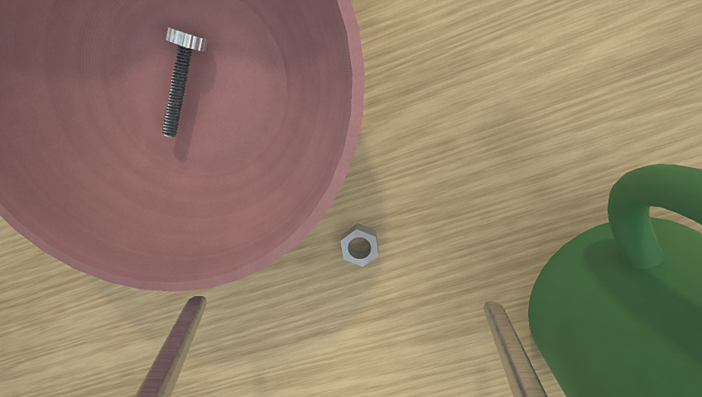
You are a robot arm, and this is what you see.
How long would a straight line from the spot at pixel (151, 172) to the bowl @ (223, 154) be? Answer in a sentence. Between the spot at pixel (151, 172) and the bowl @ (223, 154), the distance is 2.6 cm.
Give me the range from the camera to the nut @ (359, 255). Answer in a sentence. The nut @ (359, 255) is at a depth of 15.4 cm.
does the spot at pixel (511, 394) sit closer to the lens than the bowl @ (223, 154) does no
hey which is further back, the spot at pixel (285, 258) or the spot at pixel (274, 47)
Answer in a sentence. Ranking the spot at pixel (285, 258) and the spot at pixel (274, 47) by depth, the farther comes out as the spot at pixel (285, 258).
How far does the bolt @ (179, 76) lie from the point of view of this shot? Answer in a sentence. In camera coordinates, the bolt @ (179, 76) has a depth of 13.2 cm.
